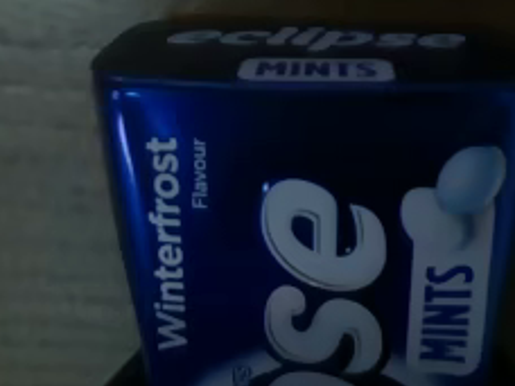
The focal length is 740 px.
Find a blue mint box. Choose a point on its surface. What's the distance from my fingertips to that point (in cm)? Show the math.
Where the fingertips would meet: at (337, 349), depth ≈ 9.9 cm
Blue mint box: at (317, 272), depth ≈ 6.3 cm
Forward = object depth - fingertip depth = 6.3 - 9.9 = -3.6 cm
Right of the fingertips ≈ -0.2 cm
Down from the fingertips ≈ -1.8 cm
Distance = sqrt(forward^2 + right^2 + down^2) = sqrt((-3.6)^2 + (-0.2)^2 + (-1.8)^2) = 4.0 cm
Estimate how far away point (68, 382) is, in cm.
9.6
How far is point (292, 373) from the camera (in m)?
0.066
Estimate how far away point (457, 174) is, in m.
0.060
